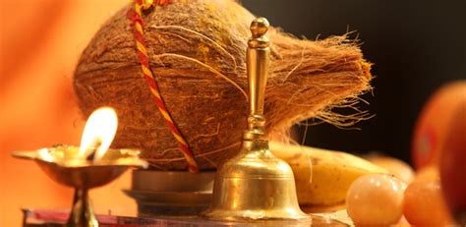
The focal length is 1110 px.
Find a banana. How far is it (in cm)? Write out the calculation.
Position in the image: (322, 173)
Edge pixels: (270, 149), (387, 173)
Size in the image = √((387 − 270)² + (173 − 149)²) = 119 px
True size ≈ 8.5 cm
Distance = focal length × true size ÷ size in the image = 1110 × 8.5 ÷ 119 = 79.3 cm
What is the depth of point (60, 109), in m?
0.980
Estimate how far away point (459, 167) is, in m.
0.527
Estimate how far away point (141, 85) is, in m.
0.725
